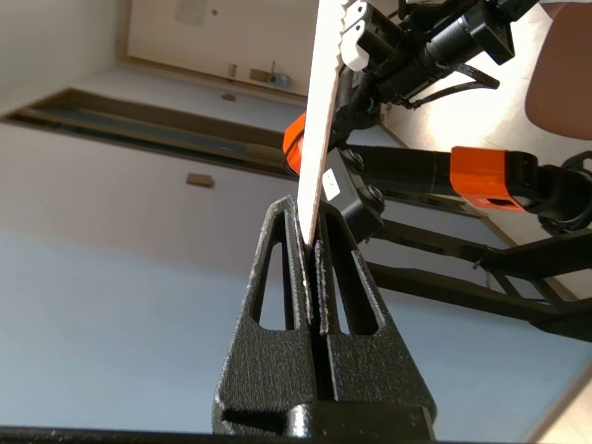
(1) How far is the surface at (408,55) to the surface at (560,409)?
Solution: 1.433 m
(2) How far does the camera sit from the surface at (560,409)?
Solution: 1.356 m
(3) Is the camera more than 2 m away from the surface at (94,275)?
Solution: No
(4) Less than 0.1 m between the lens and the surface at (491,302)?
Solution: No
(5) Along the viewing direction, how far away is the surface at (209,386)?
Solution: 1.071 m
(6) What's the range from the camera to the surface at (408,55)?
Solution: 0.428 m
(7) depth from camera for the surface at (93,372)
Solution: 0.994 m
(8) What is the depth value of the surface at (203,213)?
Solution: 1.162 m
